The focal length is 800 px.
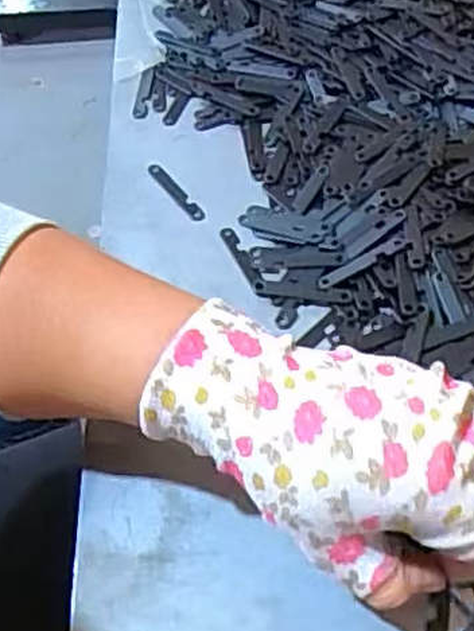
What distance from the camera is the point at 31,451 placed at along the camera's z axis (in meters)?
0.589

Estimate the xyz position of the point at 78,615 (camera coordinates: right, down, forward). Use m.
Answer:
(-0.065, 0.123, 0.331)

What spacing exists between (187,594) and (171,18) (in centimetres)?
40.6

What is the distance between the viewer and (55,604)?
54.4cm

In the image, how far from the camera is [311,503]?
0.951 ft

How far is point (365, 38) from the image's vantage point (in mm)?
534

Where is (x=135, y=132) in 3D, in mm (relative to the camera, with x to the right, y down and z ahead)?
(-65, -118, 505)

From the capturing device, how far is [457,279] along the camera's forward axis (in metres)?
0.421

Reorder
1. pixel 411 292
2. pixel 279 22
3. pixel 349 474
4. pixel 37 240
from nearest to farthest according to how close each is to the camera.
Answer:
pixel 349 474 → pixel 37 240 → pixel 411 292 → pixel 279 22

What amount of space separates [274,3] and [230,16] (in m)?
0.034

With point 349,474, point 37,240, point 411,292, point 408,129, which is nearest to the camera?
point 349,474

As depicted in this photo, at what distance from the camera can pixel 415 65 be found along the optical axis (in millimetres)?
512

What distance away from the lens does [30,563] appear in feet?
1.768

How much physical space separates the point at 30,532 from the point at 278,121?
31.7 centimetres

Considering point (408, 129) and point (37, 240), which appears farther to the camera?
point (408, 129)

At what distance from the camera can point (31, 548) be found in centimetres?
53.9

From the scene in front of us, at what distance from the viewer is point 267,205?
1.532 feet

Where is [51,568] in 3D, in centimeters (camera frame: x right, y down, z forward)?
(-12.5, 17.0, 54.3)

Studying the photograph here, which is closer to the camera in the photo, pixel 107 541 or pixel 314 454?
pixel 314 454

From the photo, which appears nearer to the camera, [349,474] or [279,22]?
[349,474]

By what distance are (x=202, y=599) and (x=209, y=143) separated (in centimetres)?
27.9

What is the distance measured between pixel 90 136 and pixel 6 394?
1429mm

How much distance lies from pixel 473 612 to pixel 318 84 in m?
0.328
